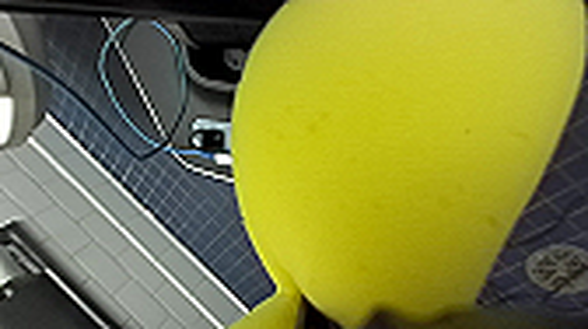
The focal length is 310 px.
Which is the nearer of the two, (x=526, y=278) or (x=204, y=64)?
(x=204, y=64)

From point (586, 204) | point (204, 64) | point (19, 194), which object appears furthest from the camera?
point (19, 194)

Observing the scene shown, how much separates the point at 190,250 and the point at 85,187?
39.3 cm

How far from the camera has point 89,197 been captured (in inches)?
38.13

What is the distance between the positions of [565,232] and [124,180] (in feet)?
3.842

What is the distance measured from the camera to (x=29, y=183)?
907 millimetres

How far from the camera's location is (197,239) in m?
1.006

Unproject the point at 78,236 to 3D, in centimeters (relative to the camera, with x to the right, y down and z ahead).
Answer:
(-60.6, 20.3, 89.1)

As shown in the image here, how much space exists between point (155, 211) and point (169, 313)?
1.069ft

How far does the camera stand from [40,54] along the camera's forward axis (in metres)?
0.461

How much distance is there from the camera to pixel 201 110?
430 mm

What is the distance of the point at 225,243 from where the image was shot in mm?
962

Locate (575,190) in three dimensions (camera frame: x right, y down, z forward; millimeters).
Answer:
(511, 42, 535)

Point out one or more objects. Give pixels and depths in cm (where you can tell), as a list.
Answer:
- dark floor [180,211]: 98.3 cm
- bright yellow sponge [393,159]

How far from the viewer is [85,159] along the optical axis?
1036 mm

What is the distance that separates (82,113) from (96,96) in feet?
0.354

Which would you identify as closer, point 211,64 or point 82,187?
point 211,64

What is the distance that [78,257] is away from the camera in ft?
2.825
